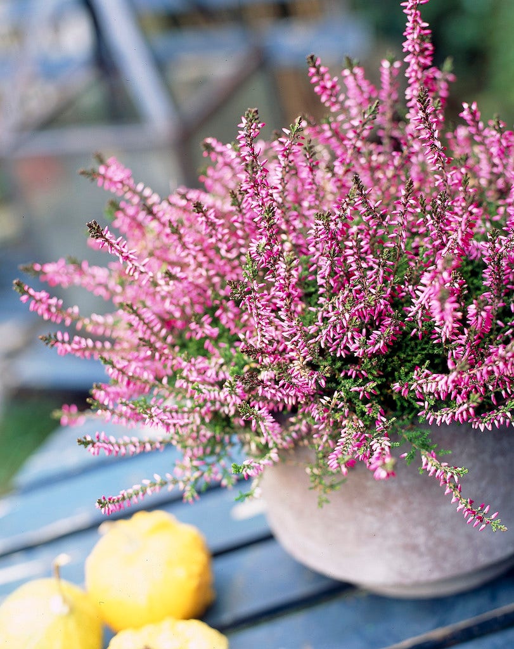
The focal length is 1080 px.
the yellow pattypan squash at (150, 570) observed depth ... 68 centimeters
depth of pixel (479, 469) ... 61 centimeters
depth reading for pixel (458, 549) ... 63 centimeters
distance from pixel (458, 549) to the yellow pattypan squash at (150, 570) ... 19 centimeters
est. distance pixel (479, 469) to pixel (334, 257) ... 16 centimeters
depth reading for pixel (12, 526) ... 88 centimeters
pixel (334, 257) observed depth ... 56 centimeters
